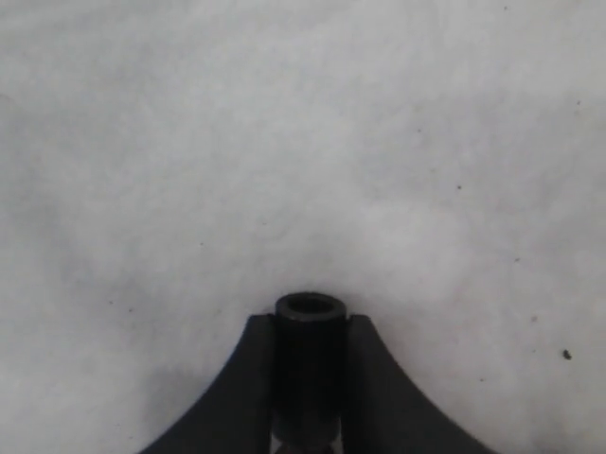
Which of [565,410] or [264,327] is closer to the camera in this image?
[264,327]

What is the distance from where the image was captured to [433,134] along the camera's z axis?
10.9 cm

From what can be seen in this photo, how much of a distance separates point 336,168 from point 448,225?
0.031 meters

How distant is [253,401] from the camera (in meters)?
0.072

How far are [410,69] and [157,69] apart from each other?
0.188ft

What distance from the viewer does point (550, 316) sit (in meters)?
0.119

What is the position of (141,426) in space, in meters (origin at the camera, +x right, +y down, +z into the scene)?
(-0.044, 0.058, 0.124)

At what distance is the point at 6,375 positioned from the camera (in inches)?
4.76

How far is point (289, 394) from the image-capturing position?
104 millimetres

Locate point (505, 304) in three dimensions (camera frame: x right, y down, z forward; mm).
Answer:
(50, 25, 119)

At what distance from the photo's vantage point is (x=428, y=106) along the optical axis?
0.108m

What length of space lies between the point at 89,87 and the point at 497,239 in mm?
103

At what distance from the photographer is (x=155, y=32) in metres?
0.103

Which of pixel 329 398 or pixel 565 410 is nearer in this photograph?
pixel 329 398

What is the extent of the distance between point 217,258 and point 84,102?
4.7cm

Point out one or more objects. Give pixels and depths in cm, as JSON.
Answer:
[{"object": "black sleeve", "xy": [309, 356], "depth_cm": 10.1}]

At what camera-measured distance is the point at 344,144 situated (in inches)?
4.31
